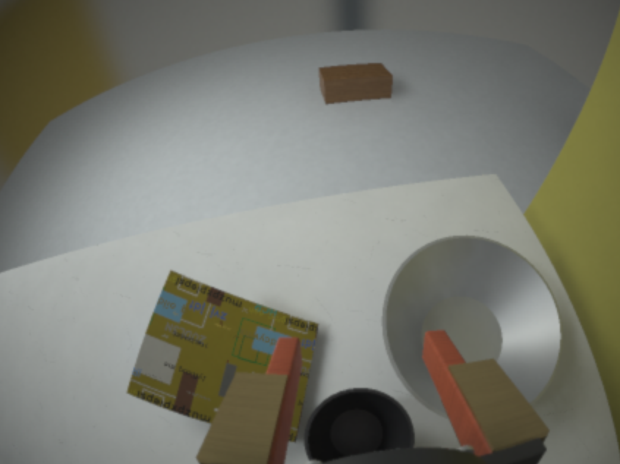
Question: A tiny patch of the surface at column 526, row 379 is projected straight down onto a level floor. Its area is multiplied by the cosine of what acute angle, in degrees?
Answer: 50°.

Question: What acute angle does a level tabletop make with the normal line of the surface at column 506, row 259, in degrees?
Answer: 39°.

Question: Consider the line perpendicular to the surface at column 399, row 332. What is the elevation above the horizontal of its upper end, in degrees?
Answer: 40°.

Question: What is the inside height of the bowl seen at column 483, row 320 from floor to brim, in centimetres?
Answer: 5.7 centimetres.

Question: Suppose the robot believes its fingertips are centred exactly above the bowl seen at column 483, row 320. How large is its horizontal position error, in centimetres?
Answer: 13.7 centimetres.

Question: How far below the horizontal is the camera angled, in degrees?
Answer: 53°.

